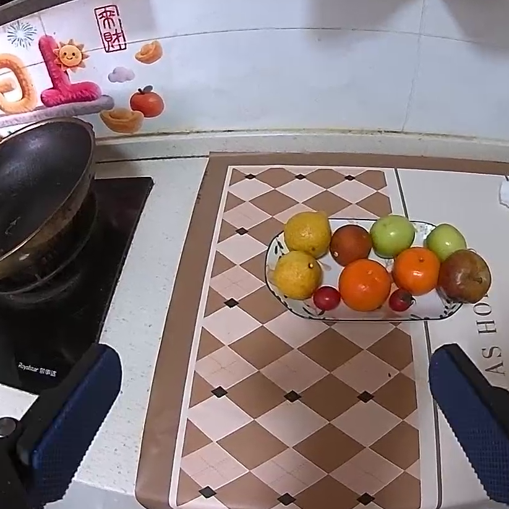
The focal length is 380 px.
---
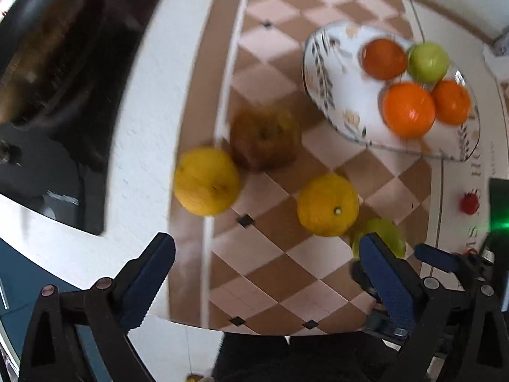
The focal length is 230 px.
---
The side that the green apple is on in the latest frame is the right.
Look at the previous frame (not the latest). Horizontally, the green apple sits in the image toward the right.
